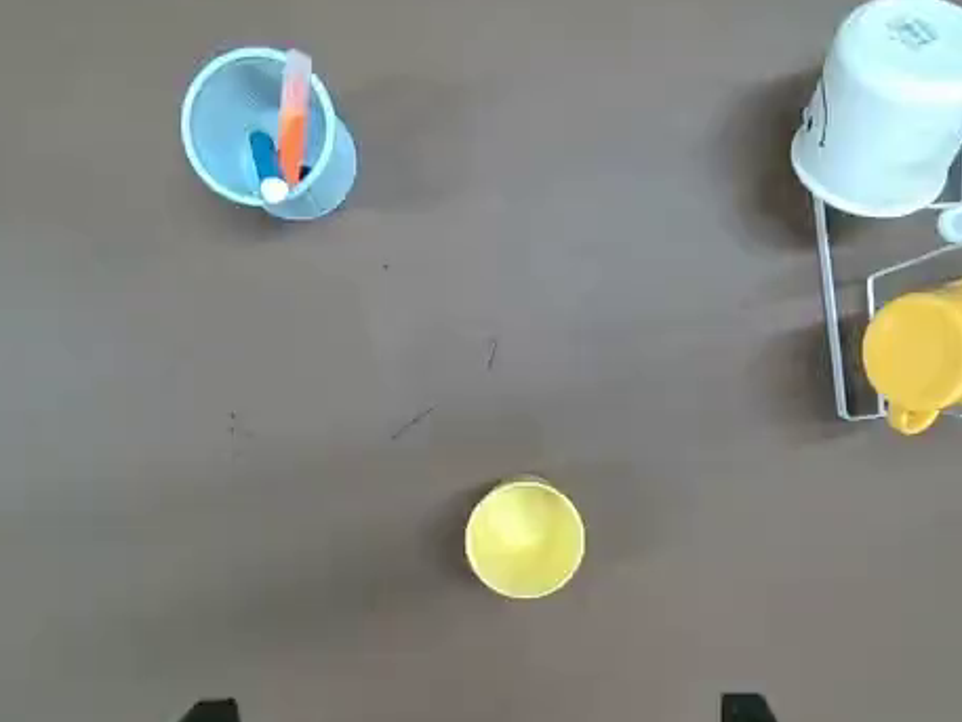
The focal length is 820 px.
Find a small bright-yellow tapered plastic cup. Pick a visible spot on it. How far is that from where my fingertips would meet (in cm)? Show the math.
Where the fingertips would meet: at (488, 699), depth ~ 15.6 cm
Small bright-yellow tapered plastic cup: at (523, 537), depth ~ 57.1 cm
Forward = object depth - fingertip depth = 57.1 - 15.6 = 41.5 cm
Right of the fingertips ~ 0.1 cm
Down from the fingertips ~ 3.2 cm
Straight-line distance = sqrt(forward**2 + right**2 + down**2) = sqrt(41.5**2 + 0.1**2 + 3.2**2) = 41.6 cm
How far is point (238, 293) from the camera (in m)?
0.578
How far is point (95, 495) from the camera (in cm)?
59.2
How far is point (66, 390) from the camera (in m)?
0.584
